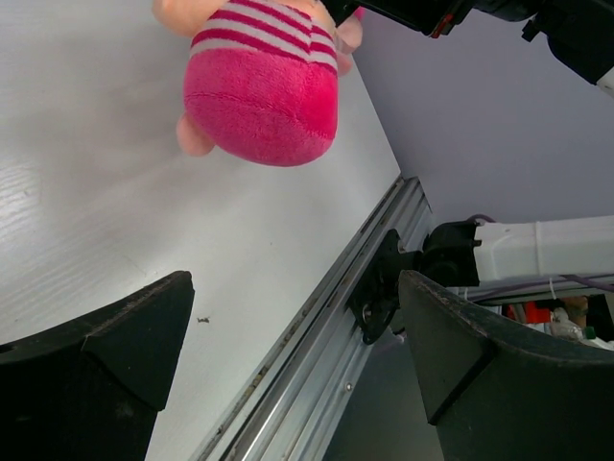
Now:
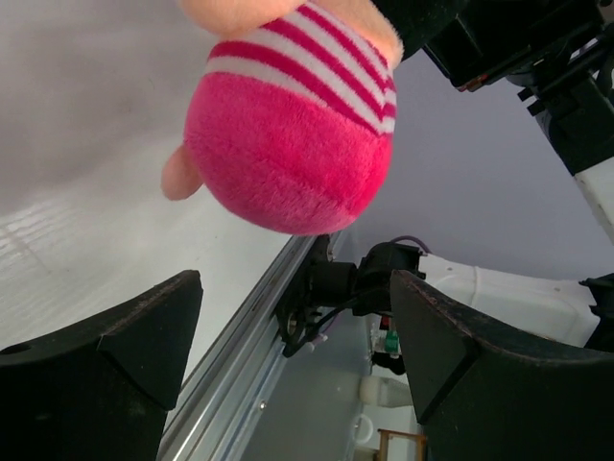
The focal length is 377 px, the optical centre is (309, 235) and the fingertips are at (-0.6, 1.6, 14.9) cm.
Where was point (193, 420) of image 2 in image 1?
[275, 401]
